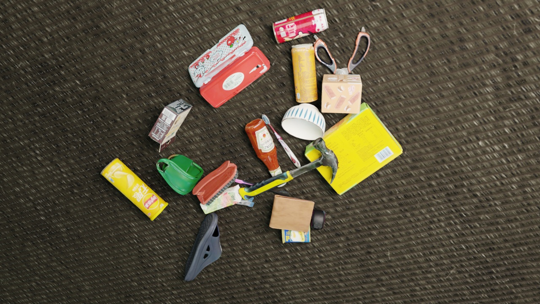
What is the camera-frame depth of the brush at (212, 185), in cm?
112.4
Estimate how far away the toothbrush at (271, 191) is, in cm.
115.9
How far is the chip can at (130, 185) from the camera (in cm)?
119.3
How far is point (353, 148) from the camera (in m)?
1.012
